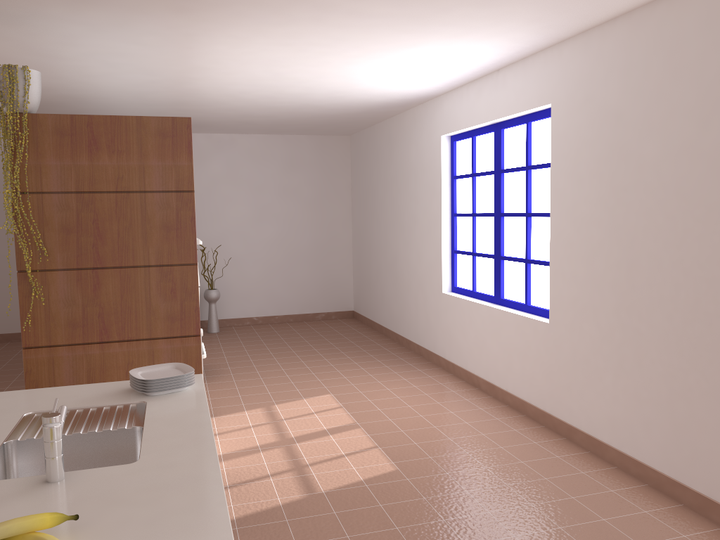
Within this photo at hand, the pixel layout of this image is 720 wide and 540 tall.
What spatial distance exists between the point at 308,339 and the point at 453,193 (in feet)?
8.61

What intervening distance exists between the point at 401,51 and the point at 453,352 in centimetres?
273

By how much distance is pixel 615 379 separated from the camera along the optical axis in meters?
3.54

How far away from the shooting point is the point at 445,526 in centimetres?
291

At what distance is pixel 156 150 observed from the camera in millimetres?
3340

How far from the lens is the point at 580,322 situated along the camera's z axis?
382 centimetres

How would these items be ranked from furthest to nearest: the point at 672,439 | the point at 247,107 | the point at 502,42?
the point at 247,107
the point at 502,42
the point at 672,439

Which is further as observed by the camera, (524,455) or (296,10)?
(524,455)

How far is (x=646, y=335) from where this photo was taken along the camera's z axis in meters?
3.29

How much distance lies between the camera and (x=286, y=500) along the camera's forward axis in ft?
10.5

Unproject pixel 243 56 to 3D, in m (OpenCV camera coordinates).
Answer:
(-0.76, -1.40, 4.08)

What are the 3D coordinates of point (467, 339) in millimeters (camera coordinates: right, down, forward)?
(916, 592, 5328)

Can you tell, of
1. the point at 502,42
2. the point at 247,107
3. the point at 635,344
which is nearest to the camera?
the point at 635,344

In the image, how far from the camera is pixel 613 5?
320 cm

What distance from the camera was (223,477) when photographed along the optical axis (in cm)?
350

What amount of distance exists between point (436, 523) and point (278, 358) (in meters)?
3.59

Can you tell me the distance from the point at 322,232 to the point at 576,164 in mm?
5037

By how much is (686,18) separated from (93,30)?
306 centimetres

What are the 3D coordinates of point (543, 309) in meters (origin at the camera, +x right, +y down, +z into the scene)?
(1.29, 0.27, 4.38)

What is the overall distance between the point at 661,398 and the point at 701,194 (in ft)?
3.47

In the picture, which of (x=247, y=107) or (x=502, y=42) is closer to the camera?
(x=502, y=42)

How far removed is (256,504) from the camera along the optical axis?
3171mm

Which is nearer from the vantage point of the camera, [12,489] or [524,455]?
[12,489]
